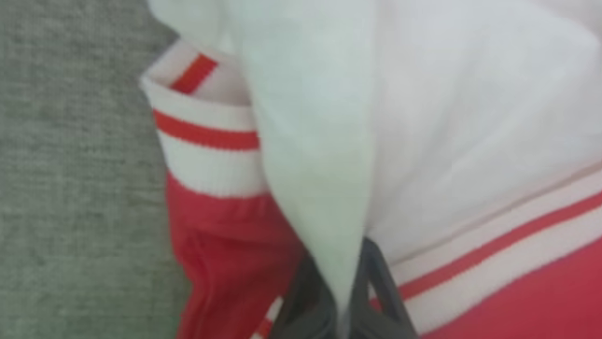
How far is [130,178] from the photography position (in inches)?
3.75

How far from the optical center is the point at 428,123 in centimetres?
8.7

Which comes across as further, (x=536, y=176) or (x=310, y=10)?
(x=536, y=176)

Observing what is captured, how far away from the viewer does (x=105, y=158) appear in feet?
0.310

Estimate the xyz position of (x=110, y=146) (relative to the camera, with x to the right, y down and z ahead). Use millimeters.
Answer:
(-36, -4, 95)

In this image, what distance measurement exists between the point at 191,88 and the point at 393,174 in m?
0.042

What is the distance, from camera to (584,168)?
102mm

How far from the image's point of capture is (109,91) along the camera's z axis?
9.5 cm

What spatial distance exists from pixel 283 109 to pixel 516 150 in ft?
0.166

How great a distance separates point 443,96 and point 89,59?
6.8 cm

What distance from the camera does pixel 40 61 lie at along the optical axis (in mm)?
93

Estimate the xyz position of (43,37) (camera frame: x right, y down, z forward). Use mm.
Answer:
(-47, -24, 93)

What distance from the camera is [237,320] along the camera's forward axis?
0.096 meters

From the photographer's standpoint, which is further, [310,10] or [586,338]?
[586,338]

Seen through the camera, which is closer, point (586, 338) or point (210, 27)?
point (210, 27)

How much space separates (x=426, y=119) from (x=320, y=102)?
0.90 inches

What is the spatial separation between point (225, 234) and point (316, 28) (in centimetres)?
4.2

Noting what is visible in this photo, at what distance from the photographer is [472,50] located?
8.8cm

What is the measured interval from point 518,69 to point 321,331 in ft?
0.214

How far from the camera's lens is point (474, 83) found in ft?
0.292

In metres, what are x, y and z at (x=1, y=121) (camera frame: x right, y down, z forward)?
(-0.055, -0.008, 0.092)
